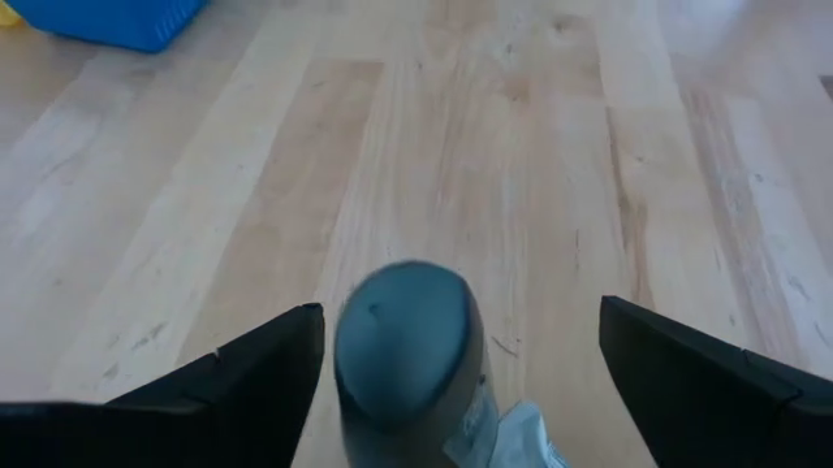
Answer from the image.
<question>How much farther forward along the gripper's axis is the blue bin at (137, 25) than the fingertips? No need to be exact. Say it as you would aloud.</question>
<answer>One hundred seventy-eight millimetres.</answer>
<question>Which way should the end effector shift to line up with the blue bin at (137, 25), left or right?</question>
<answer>Left.</answer>
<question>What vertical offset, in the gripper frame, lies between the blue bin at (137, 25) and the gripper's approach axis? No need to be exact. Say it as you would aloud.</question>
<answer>Up ninety millimetres.</answer>
